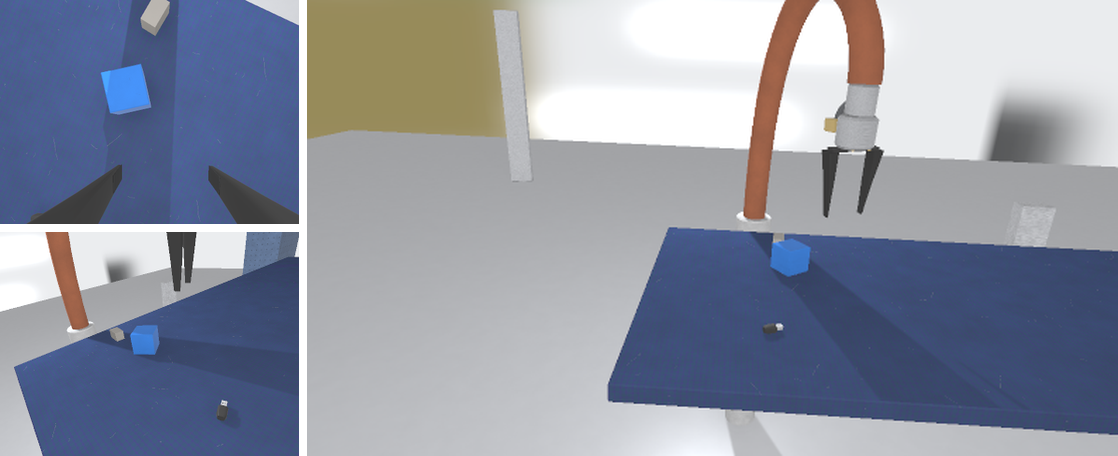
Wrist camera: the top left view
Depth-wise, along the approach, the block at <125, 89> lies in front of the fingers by 92 mm.
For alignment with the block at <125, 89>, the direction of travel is left.
